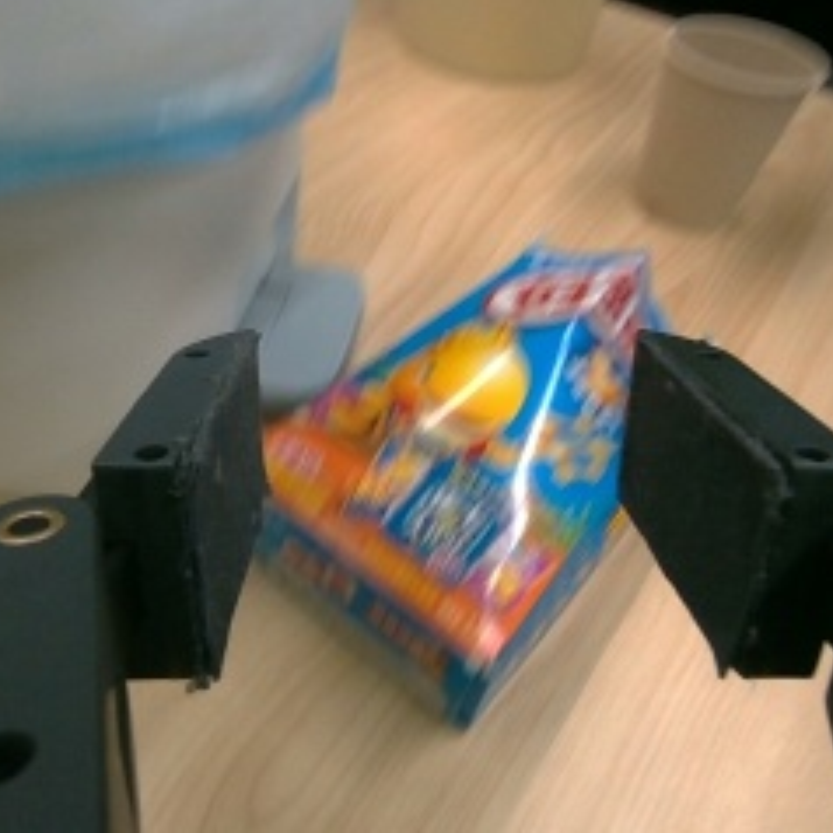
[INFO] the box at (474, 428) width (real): 8.7 cm
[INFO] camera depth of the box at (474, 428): 21.3 cm
